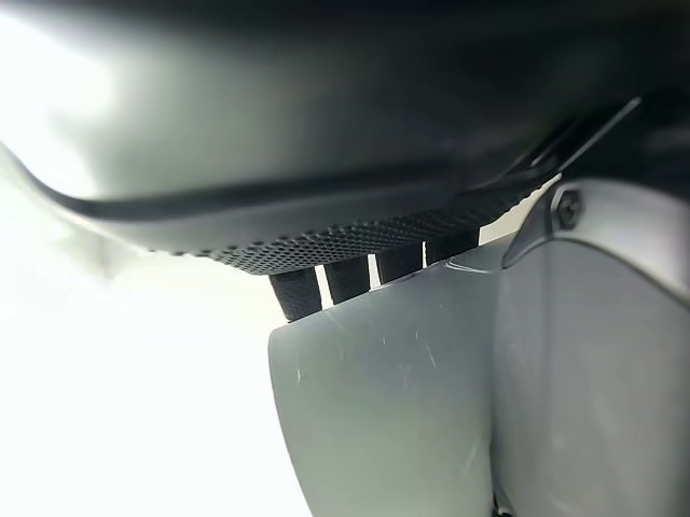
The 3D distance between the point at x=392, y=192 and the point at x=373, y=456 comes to 61 millimeters.
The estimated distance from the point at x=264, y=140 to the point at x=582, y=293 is 82 millimeters.
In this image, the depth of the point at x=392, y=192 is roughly 72 millimeters.
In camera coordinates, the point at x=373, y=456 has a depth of 76 millimeters.
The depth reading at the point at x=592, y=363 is 79 millimeters.
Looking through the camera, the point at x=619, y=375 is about 76 millimeters away.
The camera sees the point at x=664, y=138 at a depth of 72 millimeters.
